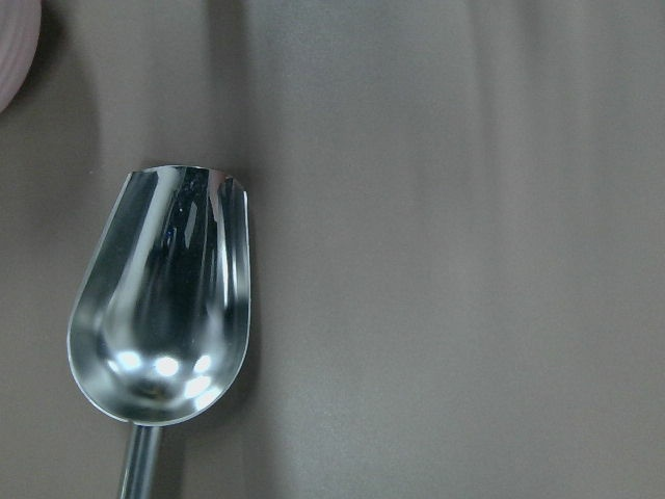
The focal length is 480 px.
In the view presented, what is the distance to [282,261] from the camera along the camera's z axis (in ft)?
0.982

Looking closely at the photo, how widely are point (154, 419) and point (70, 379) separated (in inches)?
3.21

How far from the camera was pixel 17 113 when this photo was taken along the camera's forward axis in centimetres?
29.3

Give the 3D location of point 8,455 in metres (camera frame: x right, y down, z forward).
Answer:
(-0.204, 0.130, 0.299)

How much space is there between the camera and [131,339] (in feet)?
0.866

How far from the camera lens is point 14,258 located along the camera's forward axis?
29.6 cm

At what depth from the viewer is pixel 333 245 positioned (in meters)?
0.300

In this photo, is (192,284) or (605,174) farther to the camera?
(605,174)

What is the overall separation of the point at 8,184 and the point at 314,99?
0.639 ft

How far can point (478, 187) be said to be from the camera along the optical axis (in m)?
0.300

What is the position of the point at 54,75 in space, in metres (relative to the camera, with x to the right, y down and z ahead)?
(-0.171, -0.105, 0.293)

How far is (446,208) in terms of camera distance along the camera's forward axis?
300 mm

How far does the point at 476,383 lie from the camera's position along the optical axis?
30.5 centimetres

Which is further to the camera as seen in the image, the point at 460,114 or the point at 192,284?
the point at 460,114

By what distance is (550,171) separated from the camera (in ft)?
0.986

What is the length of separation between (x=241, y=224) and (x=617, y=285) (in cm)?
23.9

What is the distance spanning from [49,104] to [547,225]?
12.47 inches

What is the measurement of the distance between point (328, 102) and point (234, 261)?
113 millimetres

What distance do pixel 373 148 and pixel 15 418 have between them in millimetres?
280

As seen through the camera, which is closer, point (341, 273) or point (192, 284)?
point (192, 284)

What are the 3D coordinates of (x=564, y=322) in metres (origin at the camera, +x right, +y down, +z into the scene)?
(0.146, 0.047, 0.305)
